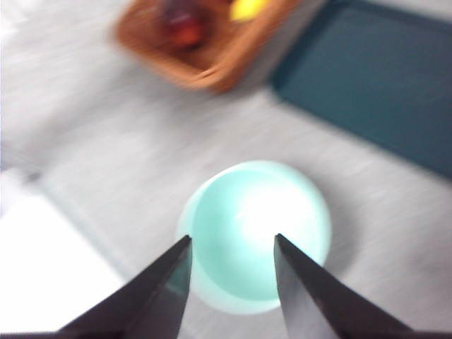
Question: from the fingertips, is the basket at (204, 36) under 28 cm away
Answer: No.

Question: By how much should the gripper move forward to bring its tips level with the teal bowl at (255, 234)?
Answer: Approximately 16.3 cm.

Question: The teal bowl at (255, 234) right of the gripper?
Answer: Yes.

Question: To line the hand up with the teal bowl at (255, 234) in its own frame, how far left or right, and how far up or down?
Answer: Right: 2.3 cm and down: 10.1 cm.

